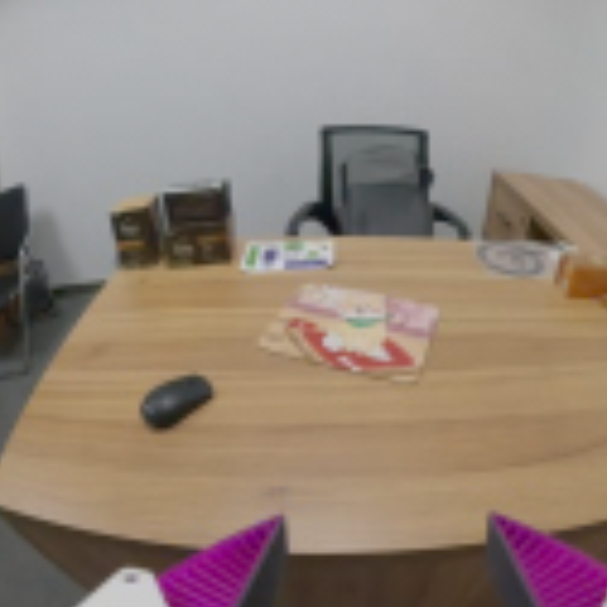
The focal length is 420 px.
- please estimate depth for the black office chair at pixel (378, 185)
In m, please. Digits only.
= 1.470
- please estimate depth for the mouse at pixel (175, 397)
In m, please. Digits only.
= 0.538
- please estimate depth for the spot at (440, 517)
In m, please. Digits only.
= 0.394
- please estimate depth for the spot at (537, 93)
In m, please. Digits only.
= 1.661
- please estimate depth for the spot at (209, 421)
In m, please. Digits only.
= 0.535
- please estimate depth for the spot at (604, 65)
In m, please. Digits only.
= 1.264
